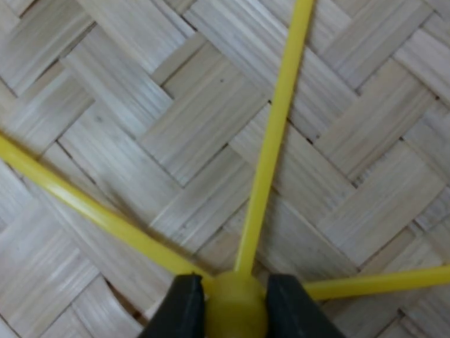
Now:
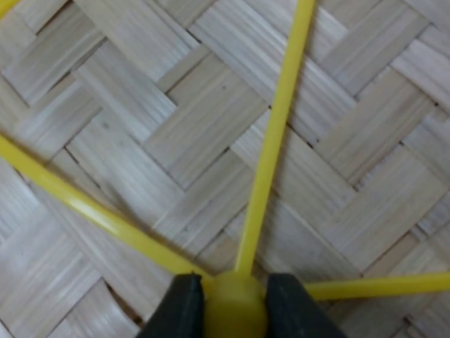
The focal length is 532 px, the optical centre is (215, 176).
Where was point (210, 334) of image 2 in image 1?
on the gripper
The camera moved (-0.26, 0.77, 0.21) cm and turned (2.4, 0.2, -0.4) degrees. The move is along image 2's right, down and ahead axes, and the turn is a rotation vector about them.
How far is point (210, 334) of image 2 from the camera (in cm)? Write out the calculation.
Same point in image 1: it moves with the camera, so can't triangulate
Depth: about 10.5 cm
